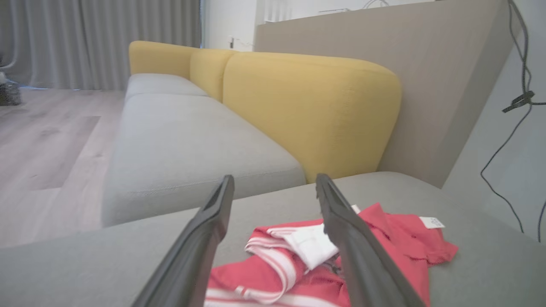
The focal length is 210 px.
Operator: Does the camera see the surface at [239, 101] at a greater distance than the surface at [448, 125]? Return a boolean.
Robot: True
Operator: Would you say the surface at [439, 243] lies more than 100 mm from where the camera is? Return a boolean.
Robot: True
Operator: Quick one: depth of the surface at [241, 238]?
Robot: Approx. 319 mm
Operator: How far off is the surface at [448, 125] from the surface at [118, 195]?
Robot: Approx. 916 mm
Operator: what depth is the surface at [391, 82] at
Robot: Approx. 660 mm
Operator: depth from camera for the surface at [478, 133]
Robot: Approx. 677 mm
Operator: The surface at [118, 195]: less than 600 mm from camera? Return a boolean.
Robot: True
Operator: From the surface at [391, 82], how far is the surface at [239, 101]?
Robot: Approx. 788 mm
